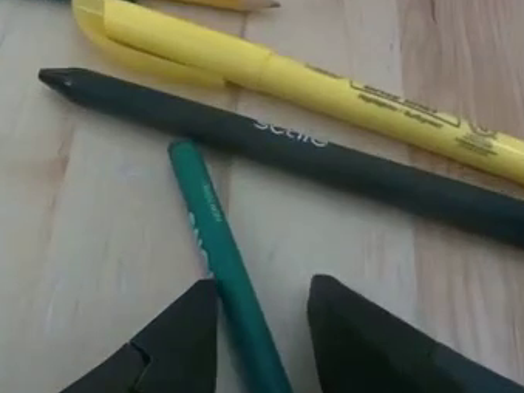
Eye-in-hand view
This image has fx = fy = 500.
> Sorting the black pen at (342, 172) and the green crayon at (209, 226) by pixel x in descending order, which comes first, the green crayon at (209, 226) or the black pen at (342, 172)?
the black pen
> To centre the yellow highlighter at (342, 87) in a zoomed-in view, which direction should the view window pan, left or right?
right
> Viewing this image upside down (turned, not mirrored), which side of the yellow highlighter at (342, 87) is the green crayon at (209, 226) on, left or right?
right
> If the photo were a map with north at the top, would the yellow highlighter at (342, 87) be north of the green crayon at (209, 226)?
yes
